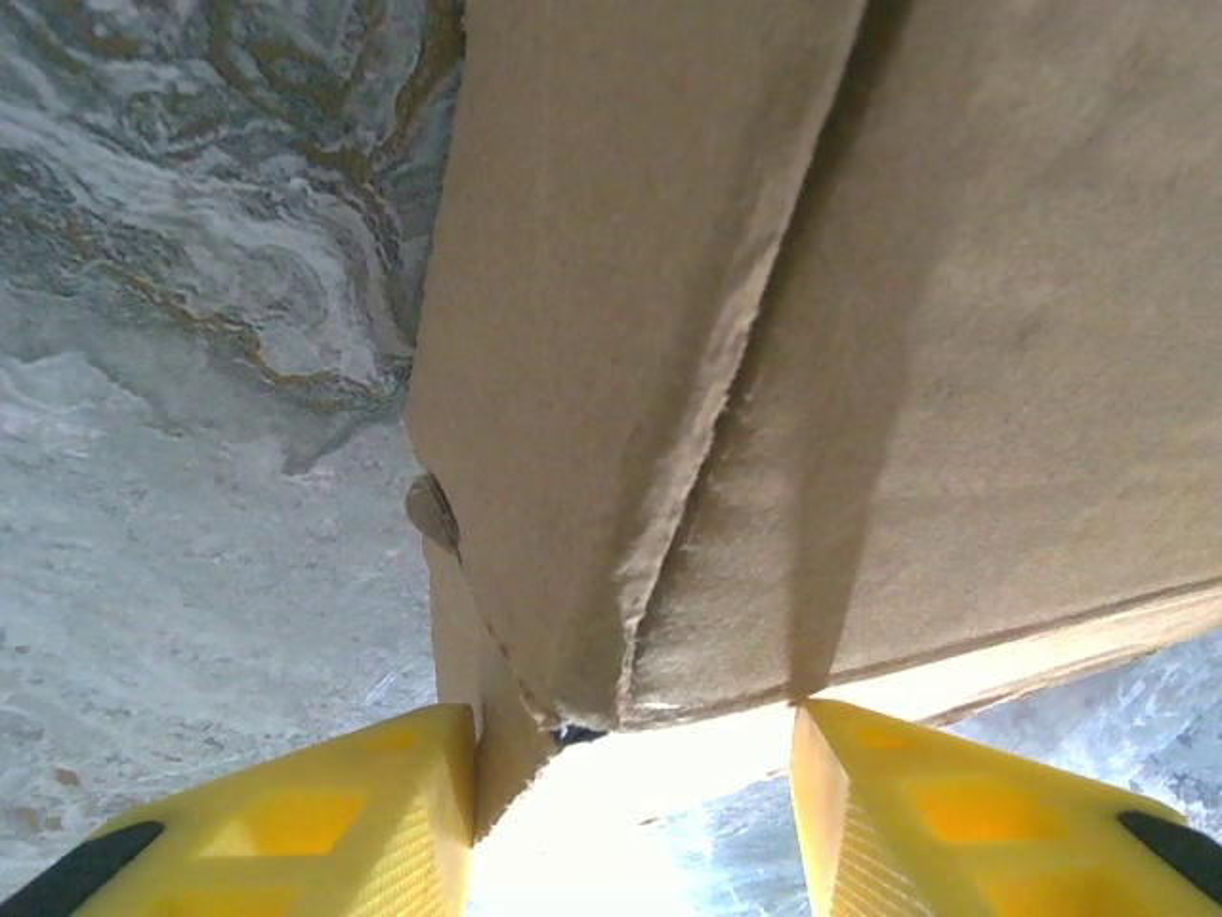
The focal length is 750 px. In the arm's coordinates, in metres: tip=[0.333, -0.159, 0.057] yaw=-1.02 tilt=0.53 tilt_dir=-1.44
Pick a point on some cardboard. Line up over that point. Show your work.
Cardboard: at (816, 383)
Spot straight below the gripper: (630, 741)
Error right in the image ≈ 0.014 m
Error up in the image ≈ 0.051 m
Image right, in the arm's axes = (cos(yaw), sin(yaw)) = (cos(-1.02), sin(-1.02)) = (0.523, -0.852)
Image up, in the arm's axes = (-sin(yaw), cos(yaw)) = (0.852, 0.523)
Move = error right * image right + error up * image up = 0.014 * (0.523, -0.852) + 0.051 * (0.852, 0.523) = (0.051, 0.015) m
Goal = tip + move = (0.333, -0.159) + (0.051, 0.015) = (0.384, -0.144) m
Distance to move = sqrt(0.051^2 + 0.015^2) = 0.053 m
Lined up before the move (within 0.02 m)? 0.053 >= 0.02, so no
